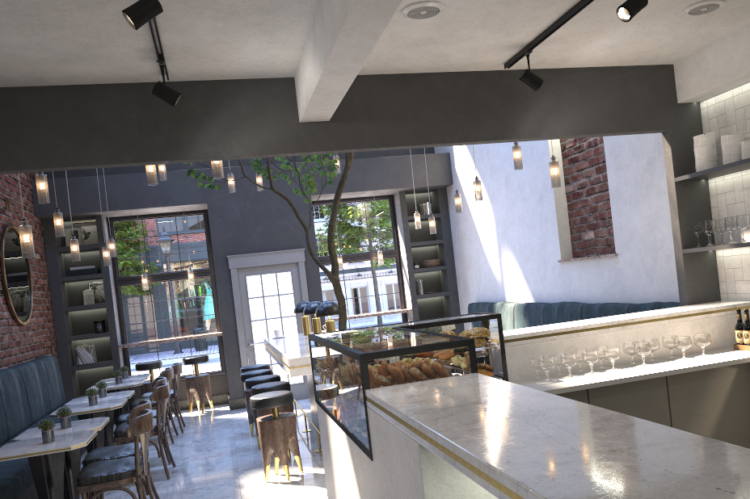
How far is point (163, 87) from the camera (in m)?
4.011
